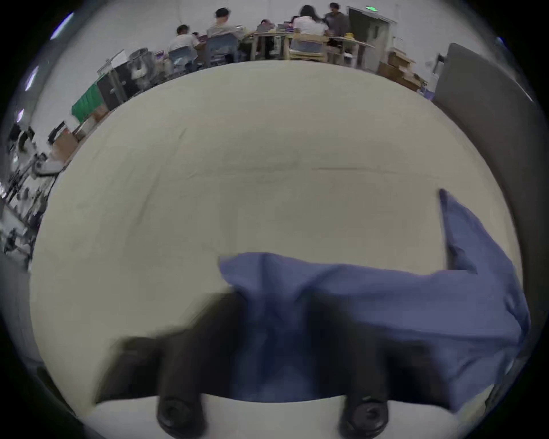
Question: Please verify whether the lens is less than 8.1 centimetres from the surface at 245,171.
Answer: No

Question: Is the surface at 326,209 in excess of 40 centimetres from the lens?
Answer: No

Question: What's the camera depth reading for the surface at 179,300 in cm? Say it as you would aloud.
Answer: Eleven centimetres

